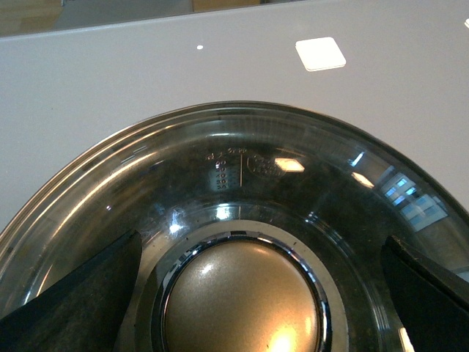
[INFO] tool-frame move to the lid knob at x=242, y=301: 1 centimeter left, 0 centimeters down, 2 centimeters back
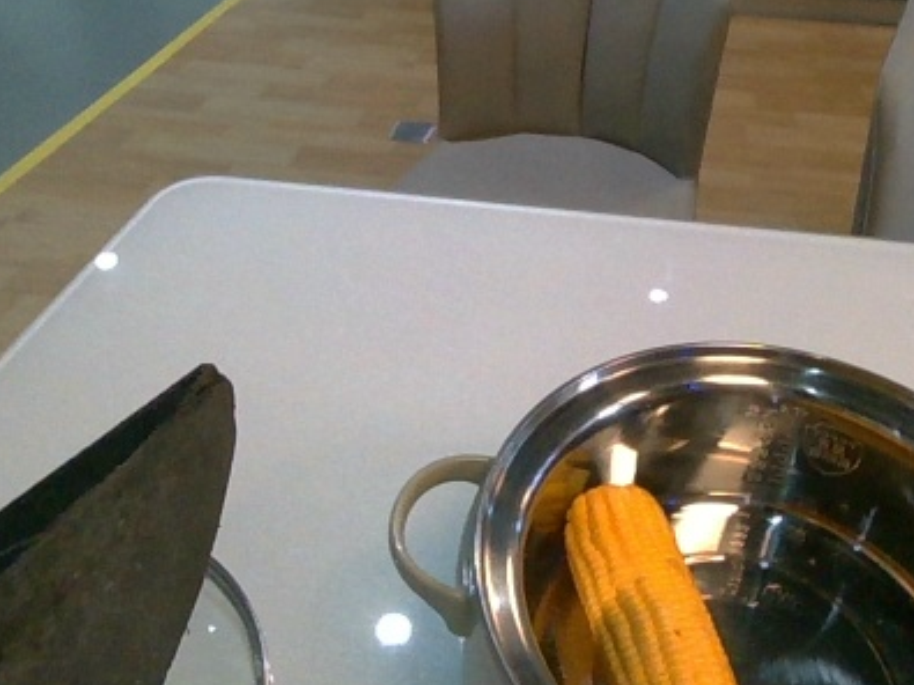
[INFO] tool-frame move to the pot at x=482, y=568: 3 centimeters left, 22 centimeters down, 16 centimeters forward
